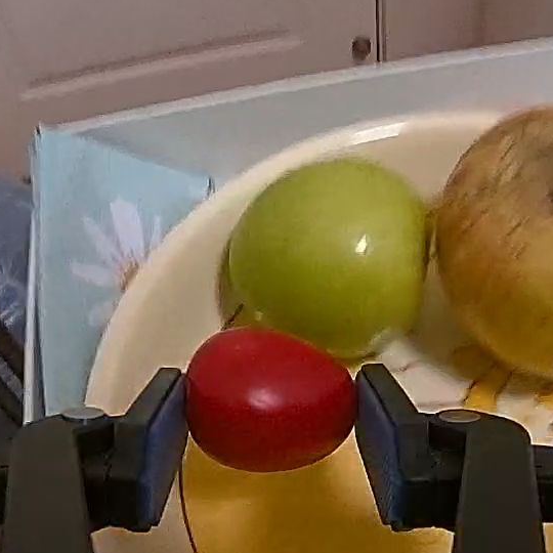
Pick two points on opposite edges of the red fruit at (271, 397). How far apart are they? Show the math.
Actual span ≈ 2.7 cm
Edges: (271, 331), (271, 471)
Apparent span = 471 − 331 = 140 px
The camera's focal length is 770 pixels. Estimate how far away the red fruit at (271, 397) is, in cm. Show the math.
Distance from the camera = focal length × actual span ÷ apparent span = 770 × 2.7 ÷ 140 = 14.8 cm
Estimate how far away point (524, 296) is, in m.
0.171
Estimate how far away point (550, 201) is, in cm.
17.5
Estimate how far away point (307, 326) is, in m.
0.194
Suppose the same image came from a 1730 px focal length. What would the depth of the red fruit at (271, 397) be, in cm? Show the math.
Distance from the camera = focal length × actual span ÷ apparent span = 1730 × 2.7 ÷ 140 = 33.4 cm
